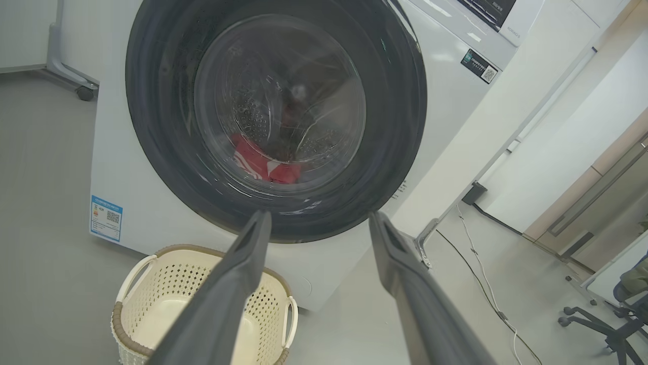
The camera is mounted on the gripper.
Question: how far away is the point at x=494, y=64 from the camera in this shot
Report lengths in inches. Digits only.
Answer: 14.7

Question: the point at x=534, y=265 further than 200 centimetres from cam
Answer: yes

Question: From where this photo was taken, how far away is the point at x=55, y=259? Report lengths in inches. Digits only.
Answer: 18.7

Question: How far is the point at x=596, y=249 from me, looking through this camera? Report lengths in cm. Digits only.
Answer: 332.2

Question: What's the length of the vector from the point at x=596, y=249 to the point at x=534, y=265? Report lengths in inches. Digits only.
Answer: 77.8

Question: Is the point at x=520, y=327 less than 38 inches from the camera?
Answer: no

